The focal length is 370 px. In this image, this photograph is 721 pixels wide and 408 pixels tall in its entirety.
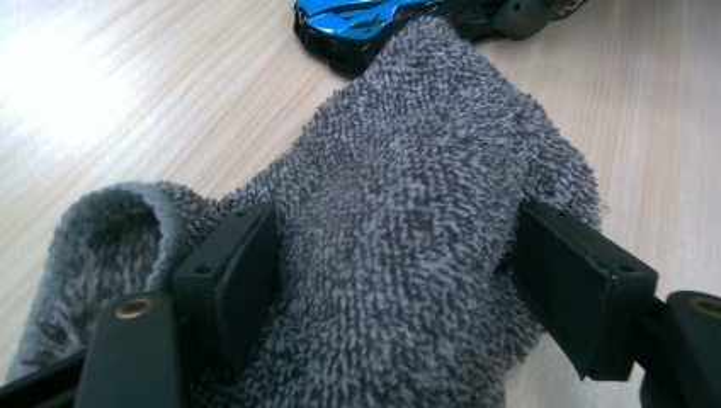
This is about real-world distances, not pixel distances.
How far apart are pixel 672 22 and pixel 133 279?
0.826 ft

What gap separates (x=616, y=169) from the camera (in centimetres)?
13.6

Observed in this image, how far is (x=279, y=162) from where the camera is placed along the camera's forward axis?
0.109 metres

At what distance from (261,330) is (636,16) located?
8.85 inches

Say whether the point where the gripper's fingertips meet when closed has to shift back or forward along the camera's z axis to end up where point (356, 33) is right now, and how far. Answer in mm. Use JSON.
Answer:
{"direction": "forward", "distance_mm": 31}

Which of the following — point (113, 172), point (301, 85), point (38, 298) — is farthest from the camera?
point (301, 85)

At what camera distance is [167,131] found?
138 mm

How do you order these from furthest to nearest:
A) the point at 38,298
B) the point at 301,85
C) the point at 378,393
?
the point at 301,85
the point at 38,298
the point at 378,393

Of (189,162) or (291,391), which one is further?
(189,162)

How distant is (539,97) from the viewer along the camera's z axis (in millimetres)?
152

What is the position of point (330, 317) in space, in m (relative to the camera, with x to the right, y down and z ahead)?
(-0.006, 0.022, 0.071)

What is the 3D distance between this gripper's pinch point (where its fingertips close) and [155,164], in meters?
0.087

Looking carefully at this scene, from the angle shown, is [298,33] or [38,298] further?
[298,33]

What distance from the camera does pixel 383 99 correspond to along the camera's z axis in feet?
0.344

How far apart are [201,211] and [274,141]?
5.3 centimetres

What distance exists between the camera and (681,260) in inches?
4.69

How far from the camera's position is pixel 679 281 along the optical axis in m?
0.116

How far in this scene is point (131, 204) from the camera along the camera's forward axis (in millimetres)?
86

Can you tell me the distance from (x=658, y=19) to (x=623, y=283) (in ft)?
0.628

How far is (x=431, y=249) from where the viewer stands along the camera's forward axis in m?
0.072

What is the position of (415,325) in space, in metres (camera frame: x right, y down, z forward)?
(0.010, 0.021, 0.065)

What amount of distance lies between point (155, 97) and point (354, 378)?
5.38 inches

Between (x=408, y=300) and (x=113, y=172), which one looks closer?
(x=408, y=300)

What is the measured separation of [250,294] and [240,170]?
0.218 ft

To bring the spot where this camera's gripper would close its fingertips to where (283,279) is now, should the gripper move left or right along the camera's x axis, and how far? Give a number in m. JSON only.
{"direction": "left", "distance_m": 0.028}

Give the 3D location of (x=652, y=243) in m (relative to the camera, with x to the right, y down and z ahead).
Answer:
(0.097, 0.013, 0.122)

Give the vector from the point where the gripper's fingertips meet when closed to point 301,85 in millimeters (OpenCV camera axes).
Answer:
(-34, -56, 38)
